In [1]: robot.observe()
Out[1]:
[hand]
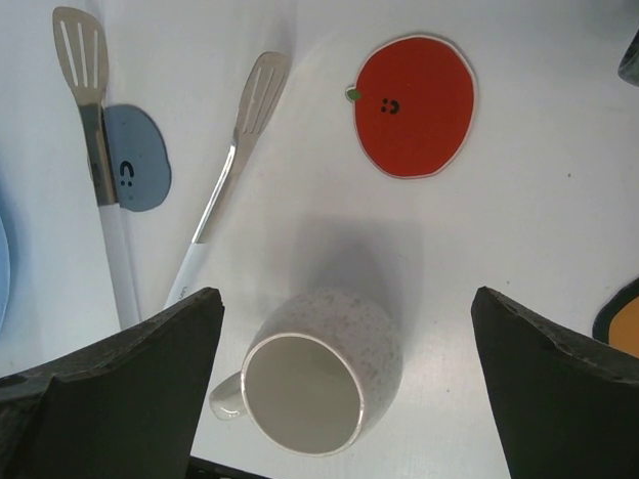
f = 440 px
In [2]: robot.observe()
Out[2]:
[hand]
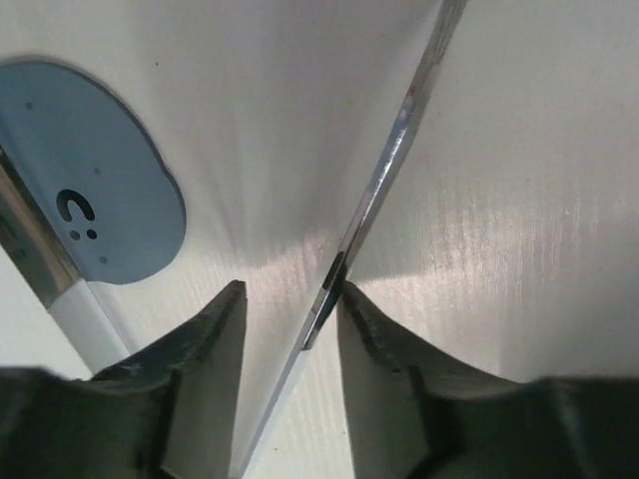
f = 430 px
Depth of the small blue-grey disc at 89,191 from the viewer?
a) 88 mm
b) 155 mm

b

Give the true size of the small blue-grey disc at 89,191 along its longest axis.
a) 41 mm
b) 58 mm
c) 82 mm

c

